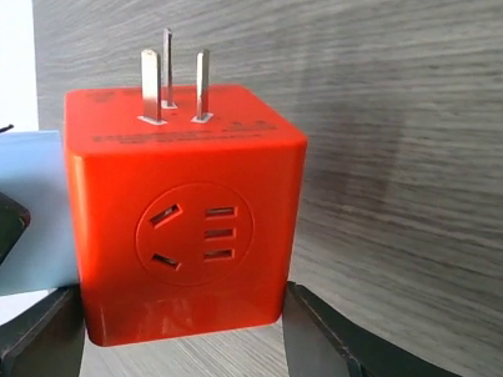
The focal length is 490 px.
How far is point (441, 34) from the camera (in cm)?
12.3
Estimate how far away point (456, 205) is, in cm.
12.4
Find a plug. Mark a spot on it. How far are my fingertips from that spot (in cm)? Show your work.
Where the fingertips would meet: pixel (186, 296), depth ~ 14.9 cm
Plug: pixel (186, 172), depth ~ 11.3 cm
Forward = object depth - fingertip depth = 11.3 - 14.9 = -3.6 cm
Right of the fingertips ~ 0.1 cm
Down from the fingertips ~ -3.3 cm
Straight-line distance = sqrt(forward**2 + right**2 + down**2) = sqrt((-3.6)**2 + 0.1**2 + (-3.3)**2) = 4.9 cm
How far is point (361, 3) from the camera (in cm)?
14.4
